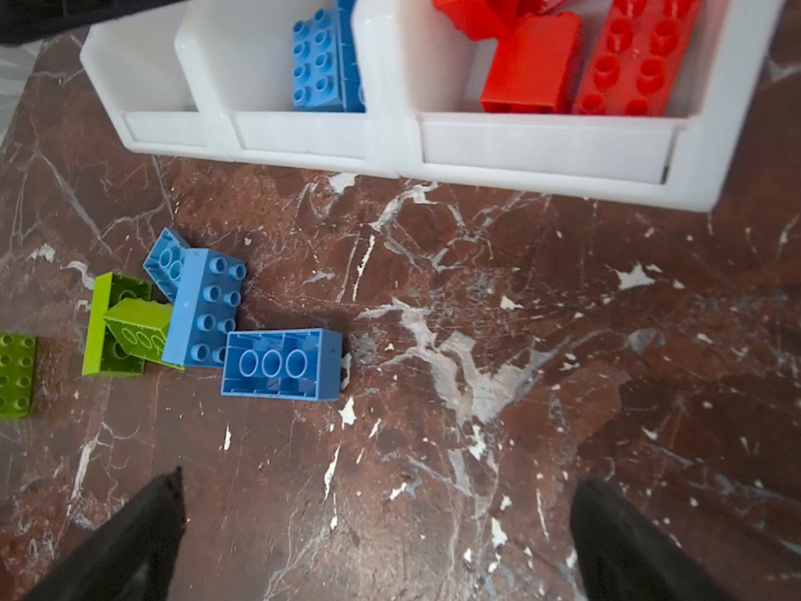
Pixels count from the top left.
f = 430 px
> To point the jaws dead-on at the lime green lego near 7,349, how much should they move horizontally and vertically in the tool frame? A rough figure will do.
Left: 0.30 m, down: 0.14 m.
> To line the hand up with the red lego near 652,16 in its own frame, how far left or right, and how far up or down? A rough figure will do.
Right: 0.12 m, up: 0.09 m.
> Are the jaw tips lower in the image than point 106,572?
No.
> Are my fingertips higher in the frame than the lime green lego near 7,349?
No.
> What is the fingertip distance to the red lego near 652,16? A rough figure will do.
0.20 m.
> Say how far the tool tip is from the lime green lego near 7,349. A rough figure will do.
0.40 m.
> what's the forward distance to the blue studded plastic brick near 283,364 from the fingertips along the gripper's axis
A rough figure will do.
0.11 m.
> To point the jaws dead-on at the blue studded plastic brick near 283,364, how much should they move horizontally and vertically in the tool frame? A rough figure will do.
Left: 0.04 m, down: 0.06 m.
